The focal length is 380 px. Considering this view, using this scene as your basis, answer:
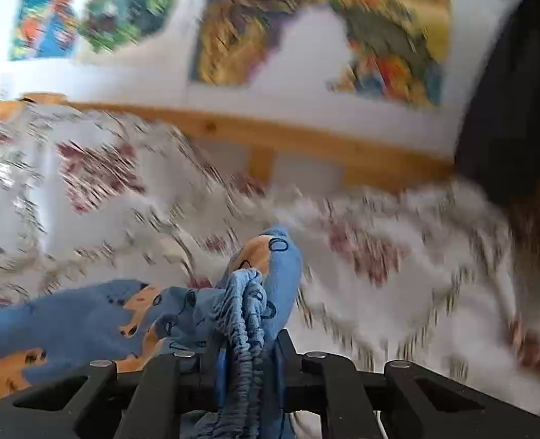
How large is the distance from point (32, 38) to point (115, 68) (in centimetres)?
30.1

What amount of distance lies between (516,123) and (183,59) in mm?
658

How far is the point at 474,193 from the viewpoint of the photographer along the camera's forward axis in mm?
512

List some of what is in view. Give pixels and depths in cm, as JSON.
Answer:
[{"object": "pants", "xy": [82, 334], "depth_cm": 20.9}]

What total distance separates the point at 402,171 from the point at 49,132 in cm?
62.9

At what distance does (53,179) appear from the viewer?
47.8cm

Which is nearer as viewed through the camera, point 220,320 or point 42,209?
point 220,320

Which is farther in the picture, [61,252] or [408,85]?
[408,85]

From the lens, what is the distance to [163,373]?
0.081 m

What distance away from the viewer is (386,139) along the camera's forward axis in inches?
29.85

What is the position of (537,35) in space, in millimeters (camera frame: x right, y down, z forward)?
(358, -252, 378)

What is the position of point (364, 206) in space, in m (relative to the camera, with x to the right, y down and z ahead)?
(0.156, -0.022, 0.626)

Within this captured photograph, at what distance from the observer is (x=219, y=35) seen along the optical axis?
2.472 ft

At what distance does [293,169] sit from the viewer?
0.741 metres

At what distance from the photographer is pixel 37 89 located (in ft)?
2.713

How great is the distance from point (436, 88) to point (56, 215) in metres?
0.735

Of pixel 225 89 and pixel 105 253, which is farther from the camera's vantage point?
pixel 225 89

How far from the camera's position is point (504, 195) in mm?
436
